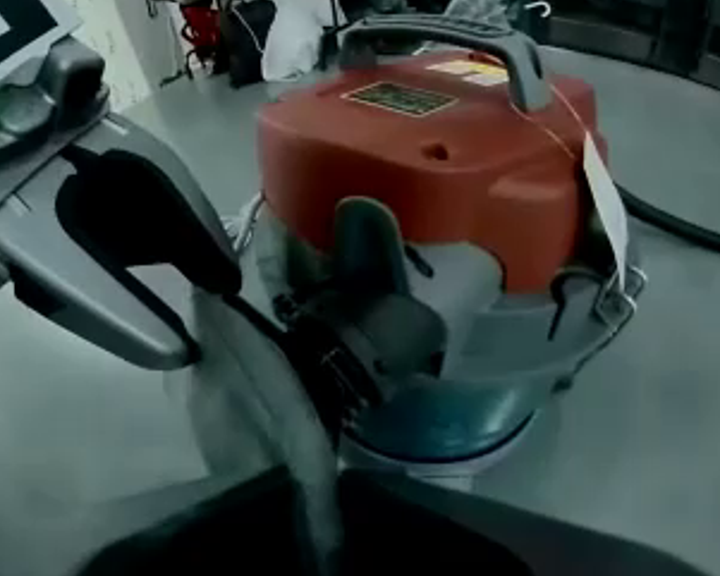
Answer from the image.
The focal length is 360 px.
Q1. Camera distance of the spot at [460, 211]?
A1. 0.152 m

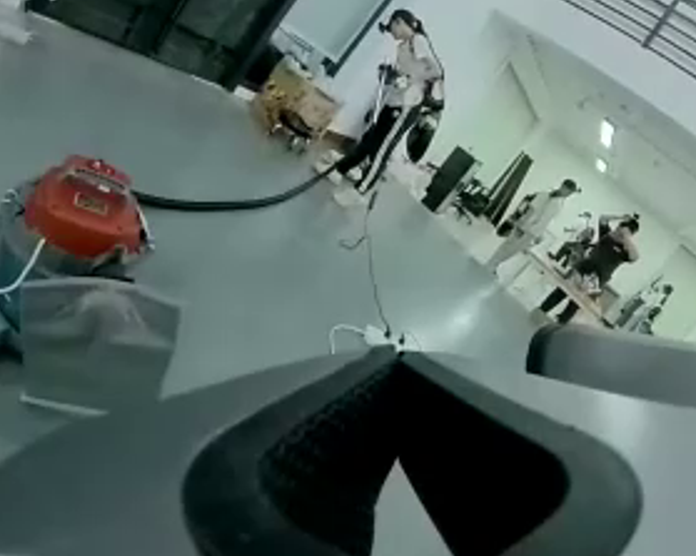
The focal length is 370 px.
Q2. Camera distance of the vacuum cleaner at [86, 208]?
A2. 0.625 m

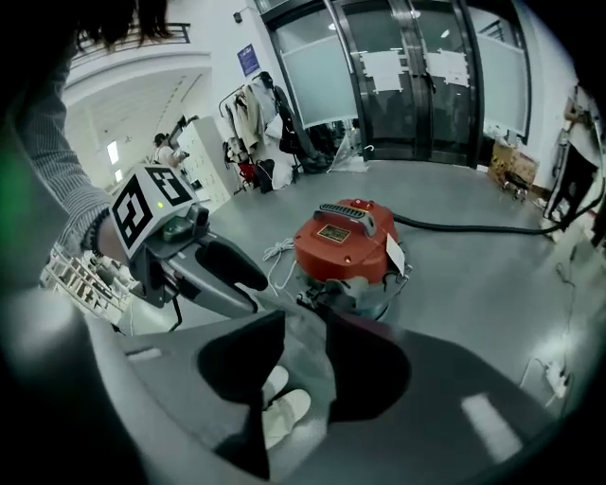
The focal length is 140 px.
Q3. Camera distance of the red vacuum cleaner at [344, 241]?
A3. 0.266 m

